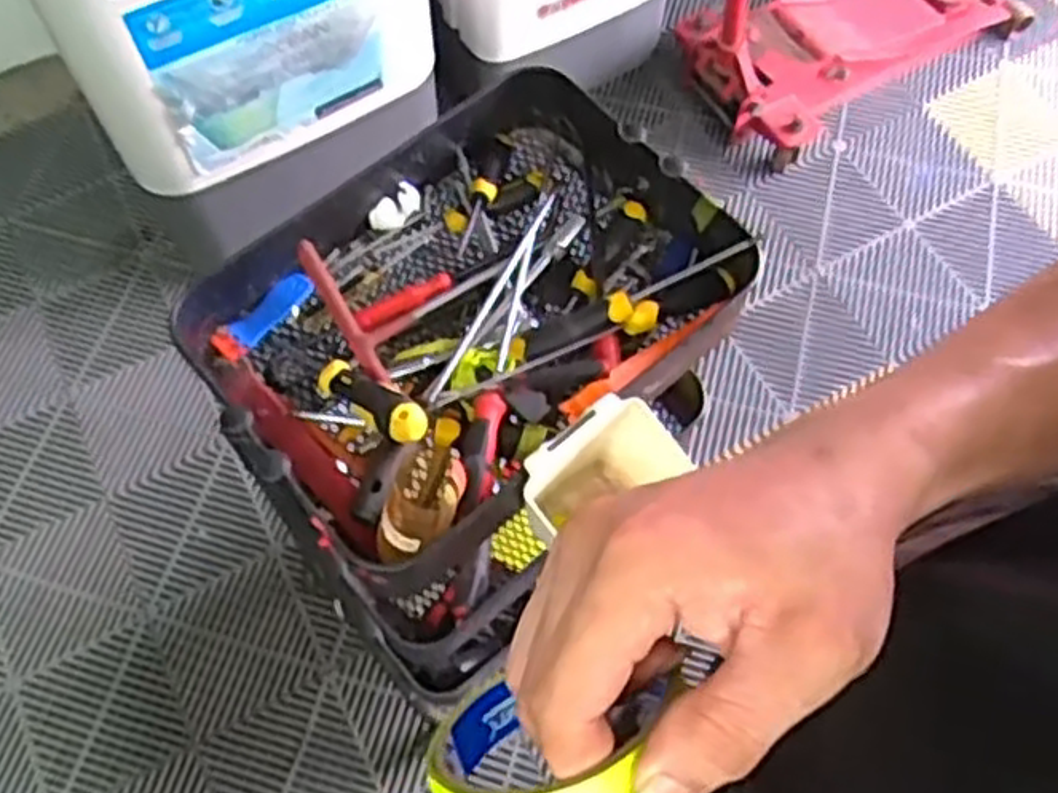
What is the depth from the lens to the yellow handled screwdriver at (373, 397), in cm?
78.4
